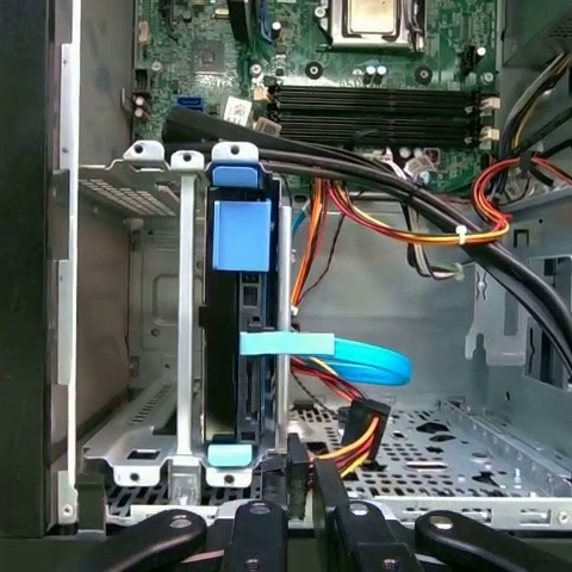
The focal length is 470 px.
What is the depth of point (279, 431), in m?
0.19
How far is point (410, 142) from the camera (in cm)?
31.4
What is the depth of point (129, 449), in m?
0.19
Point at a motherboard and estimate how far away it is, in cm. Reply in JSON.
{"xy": [368, 74], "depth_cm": 31.2}
